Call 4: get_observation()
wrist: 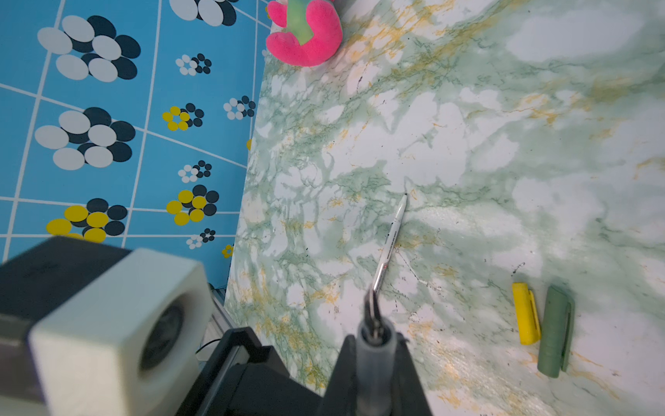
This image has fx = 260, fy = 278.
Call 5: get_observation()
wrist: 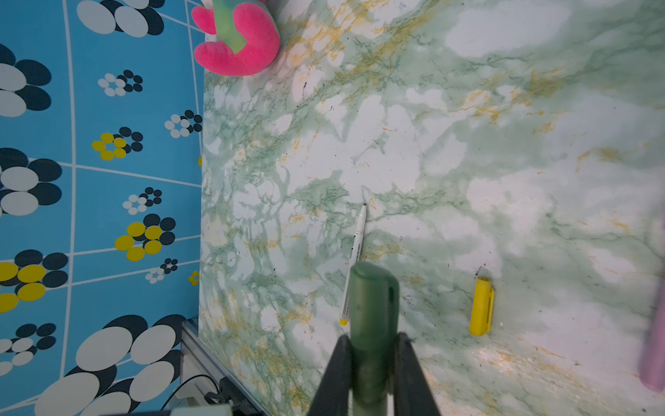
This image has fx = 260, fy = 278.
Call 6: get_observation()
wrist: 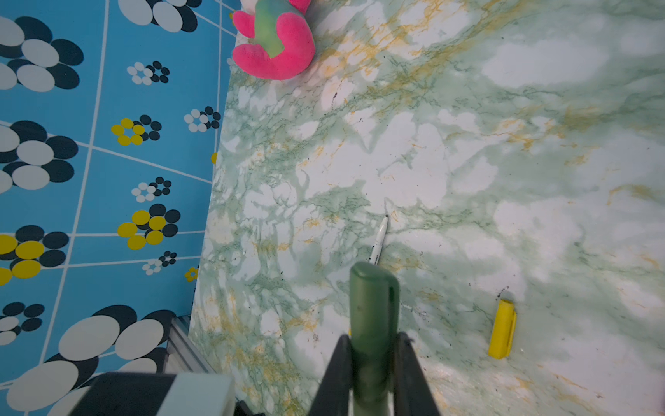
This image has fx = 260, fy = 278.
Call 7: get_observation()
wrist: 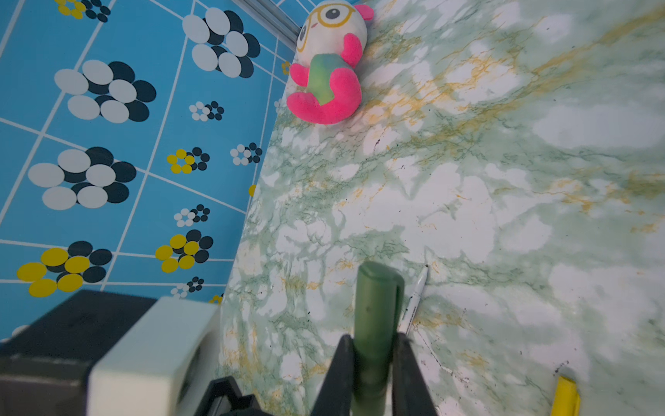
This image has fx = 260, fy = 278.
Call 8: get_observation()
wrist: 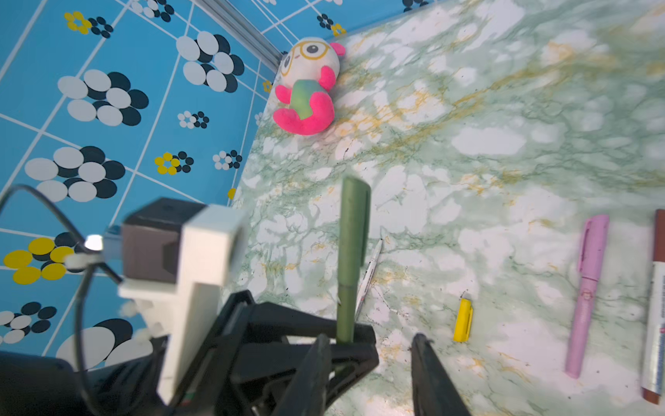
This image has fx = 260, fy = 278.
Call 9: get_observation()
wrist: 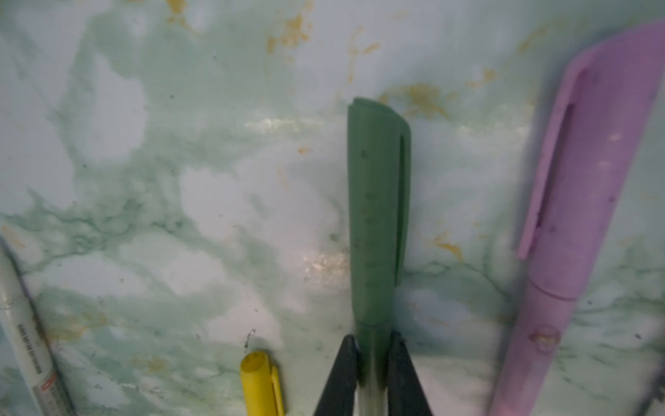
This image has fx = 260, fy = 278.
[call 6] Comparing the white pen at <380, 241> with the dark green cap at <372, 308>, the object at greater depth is the white pen.
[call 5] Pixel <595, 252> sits 14.4 cm from the camera.
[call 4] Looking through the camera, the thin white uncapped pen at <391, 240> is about 28.2 cm away.
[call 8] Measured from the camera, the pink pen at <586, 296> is 19.9 cm away.
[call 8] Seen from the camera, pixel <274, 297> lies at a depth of 47.4 cm.
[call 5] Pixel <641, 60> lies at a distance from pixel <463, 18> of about 12.1 cm.
